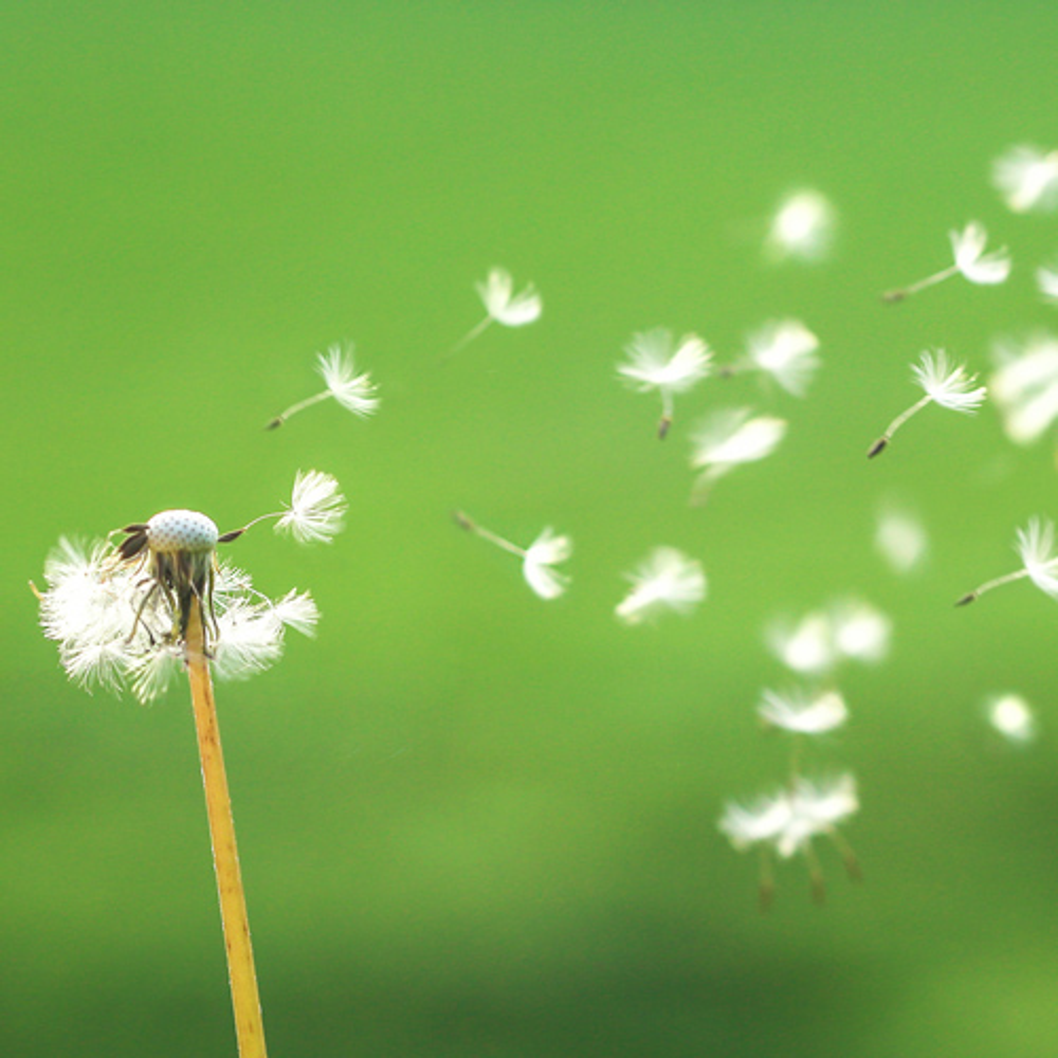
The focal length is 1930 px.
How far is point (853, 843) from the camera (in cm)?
36.0
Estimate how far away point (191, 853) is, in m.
0.356
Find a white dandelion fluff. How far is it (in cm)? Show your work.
Location: (159, 606)
Edge pixels: (41, 604), (316, 610)
Size in pixels = sqrt((316 - 41)^2 + (610 - 604)^2) = 275 px
Physical size: about 3.5 cm
Distance = focal length * physical size / size in pixels = 1930 * 3.5 / 275 = 24.6 cm
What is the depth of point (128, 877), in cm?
35.2
